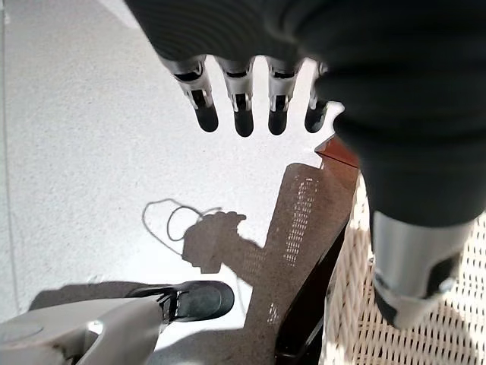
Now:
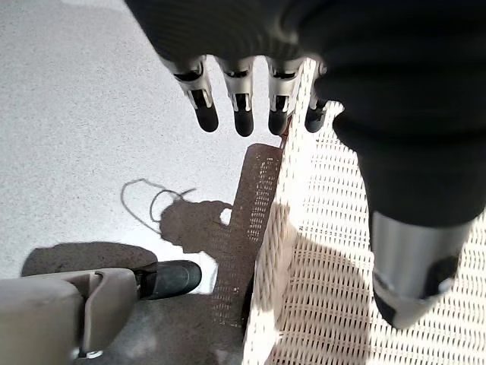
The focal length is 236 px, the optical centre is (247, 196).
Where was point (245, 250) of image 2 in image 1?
[281, 276]
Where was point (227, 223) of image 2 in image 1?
[262, 245]
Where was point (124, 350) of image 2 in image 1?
out of view
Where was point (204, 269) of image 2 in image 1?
[237, 294]
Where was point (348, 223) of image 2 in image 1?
hidden
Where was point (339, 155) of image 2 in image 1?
hidden
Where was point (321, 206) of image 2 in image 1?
hidden
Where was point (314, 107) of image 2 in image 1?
on the gripper
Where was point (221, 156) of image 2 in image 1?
[259, 174]
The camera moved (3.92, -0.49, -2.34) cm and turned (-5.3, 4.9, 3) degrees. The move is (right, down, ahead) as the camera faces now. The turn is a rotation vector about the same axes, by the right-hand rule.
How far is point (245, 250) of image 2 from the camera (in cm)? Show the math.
In image 1: (281, 276)
Lens distortion: small
Corrected for the turn = (281, 276) rotated by (5.3, -4.9, -3) degrees = (263, 250)
Parallax in x = 263 - 245 = 18 px
Pixels from centre = 263 - 247 = 16 px
Depth = (focal length * move right - pixels from centre * move ahead) / parallax = (236 * 3.92 - 16 * (-2.34)) / 18 = (925.12 - (-37.44)) / 18 = 962.56 / 18 = 53.5 cm
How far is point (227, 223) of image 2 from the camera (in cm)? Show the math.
In image 1: (262, 245)
Lens distortion: small
Corrected for the turn = (262, 245) rotated by (5.3, -4.9, -3) degrees = (244, 222)
Parallax in x = 244 - 227 = 17 px
Pixels from centre = 244 - 247 = -3 px
Depth = (focal length * move right - pixels from centre * move ahead) / parallax = (236 * 3.92 - (-3) * (-2.34)) / 17 = (925.12 - 7.02) / 17 = 918.1 / 17 = 54.0 cm
